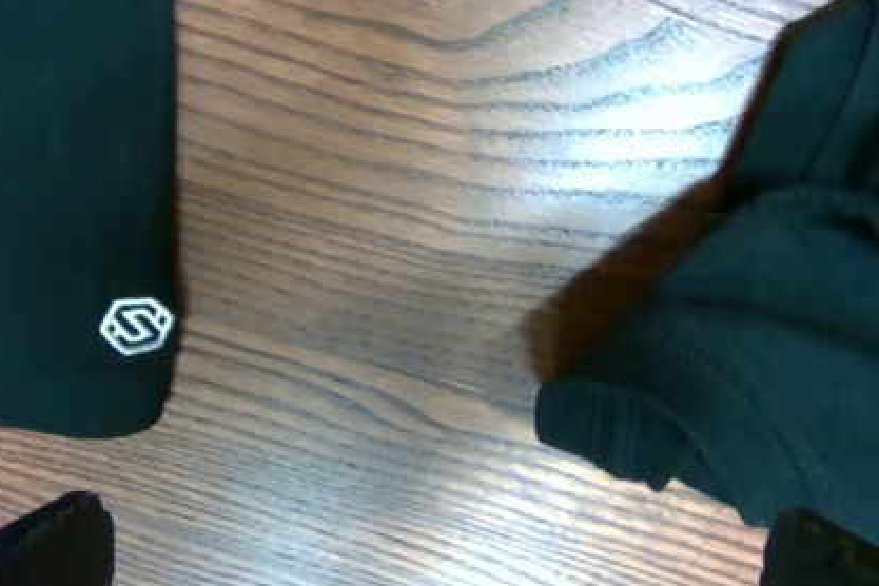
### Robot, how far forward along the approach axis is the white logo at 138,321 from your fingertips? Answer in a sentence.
The fingertips would draw even with the white logo at 138,321 after a forward move of 10.3 cm.

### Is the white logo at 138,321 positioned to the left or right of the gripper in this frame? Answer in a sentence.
Measured against the claw, the white logo at 138,321 lies left.

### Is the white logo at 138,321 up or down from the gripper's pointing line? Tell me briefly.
Move down.

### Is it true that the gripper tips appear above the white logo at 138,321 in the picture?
No.

